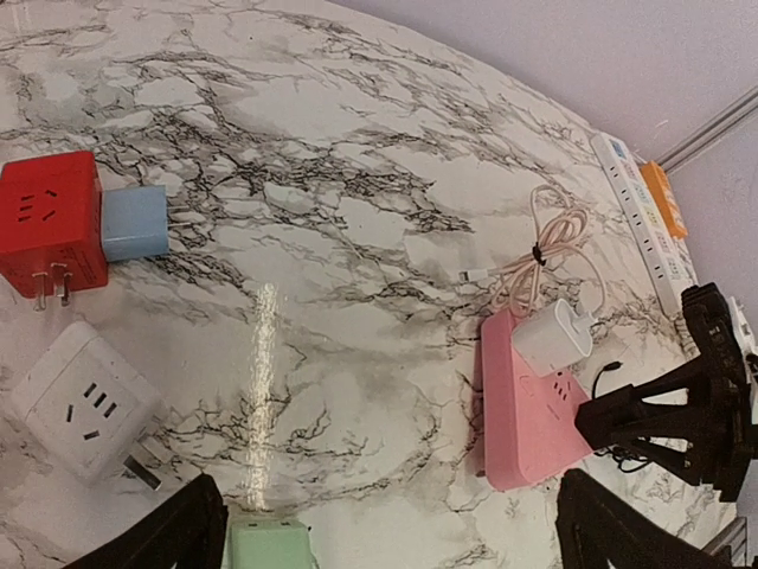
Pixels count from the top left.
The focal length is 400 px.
**If the red cube adapter gets picked up only if it is not closer to the camera than the white plug at <553, 338>, does the red cube adapter get picked up?
(1) no (2) yes**
(1)

**Pulling the red cube adapter to centre it in the picture: is the leading edge its left or right side?
(1) left (2) right**
(2)

**If the image were mirrored left to right before planning, on which side, left or right, would the red cube adapter appear?
(1) left (2) right**
(2)

**Reading the image from its left edge, does the white plug at <553, 338> come later than the pale blue plug at <135, 218>?
(1) yes (2) no**
(1)

**Tapping the white plug at <553, 338> on its right edge sends it which way, away from the centre or toward the centre of the image?
(1) toward the centre (2) away from the centre**
(1)

**If I tell someone to run a cable straight from the camera to one object, which needs less cable, the red cube adapter or the white plug at <553, 338>?
(1) the white plug (2) the red cube adapter**
(2)

